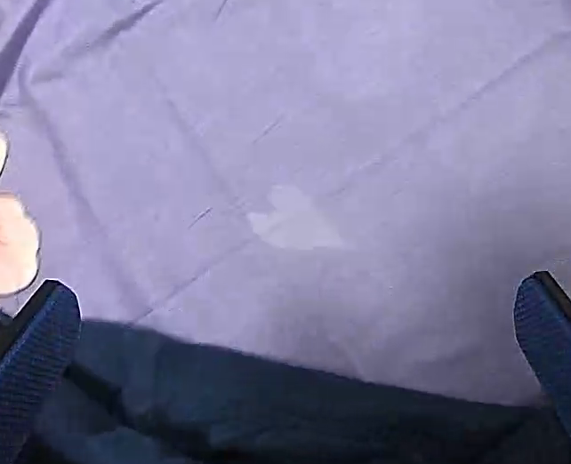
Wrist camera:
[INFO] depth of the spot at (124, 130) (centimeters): 26.0
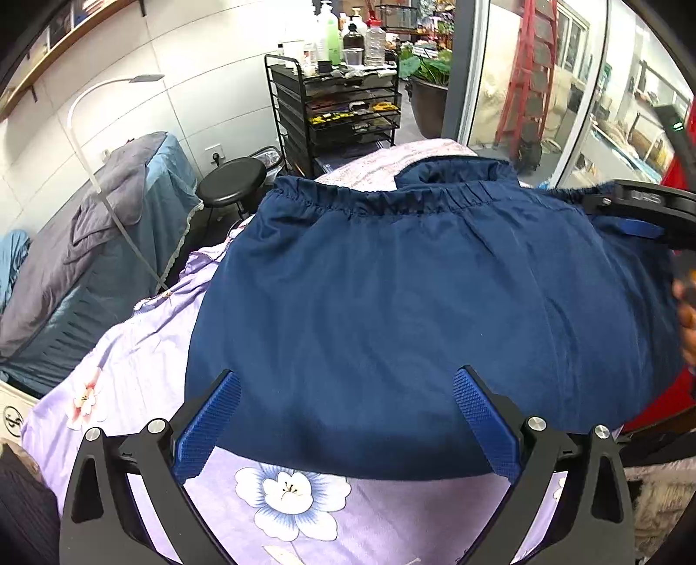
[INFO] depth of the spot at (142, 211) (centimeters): 59.6
